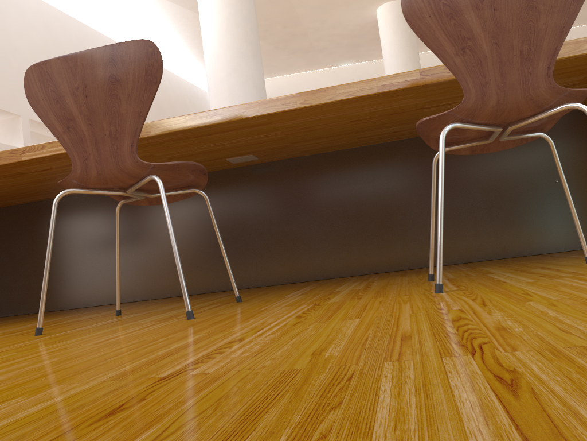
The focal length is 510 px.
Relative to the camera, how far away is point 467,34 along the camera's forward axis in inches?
42.9

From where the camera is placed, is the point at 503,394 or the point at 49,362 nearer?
the point at 503,394

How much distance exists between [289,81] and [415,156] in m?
6.26

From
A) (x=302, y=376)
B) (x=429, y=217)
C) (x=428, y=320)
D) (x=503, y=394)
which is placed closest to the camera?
(x=503, y=394)

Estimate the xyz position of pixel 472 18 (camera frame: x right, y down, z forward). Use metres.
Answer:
(0.38, -0.43, 1.08)

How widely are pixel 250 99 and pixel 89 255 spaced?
5.47 feet

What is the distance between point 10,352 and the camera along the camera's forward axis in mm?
974

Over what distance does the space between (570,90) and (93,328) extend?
1231 millimetres

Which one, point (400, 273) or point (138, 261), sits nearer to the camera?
point (400, 273)

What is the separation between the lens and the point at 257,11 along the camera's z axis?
599 cm

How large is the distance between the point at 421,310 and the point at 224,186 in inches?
64.9

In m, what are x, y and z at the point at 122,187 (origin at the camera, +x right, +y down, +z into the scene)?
(-0.46, -0.09, 1.36)

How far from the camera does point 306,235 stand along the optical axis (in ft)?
7.43

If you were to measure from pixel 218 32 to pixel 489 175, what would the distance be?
2337mm

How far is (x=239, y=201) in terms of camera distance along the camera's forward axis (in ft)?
7.67

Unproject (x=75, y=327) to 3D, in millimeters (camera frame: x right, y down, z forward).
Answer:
(-593, 289, 1382)

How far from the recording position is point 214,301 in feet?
5.68

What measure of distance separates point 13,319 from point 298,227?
4.29ft

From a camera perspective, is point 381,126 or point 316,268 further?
point 316,268

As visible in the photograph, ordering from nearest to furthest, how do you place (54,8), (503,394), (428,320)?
(503,394)
(428,320)
(54,8)

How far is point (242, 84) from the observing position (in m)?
3.59

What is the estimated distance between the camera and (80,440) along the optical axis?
364 millimetres

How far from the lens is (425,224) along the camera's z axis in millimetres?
2155
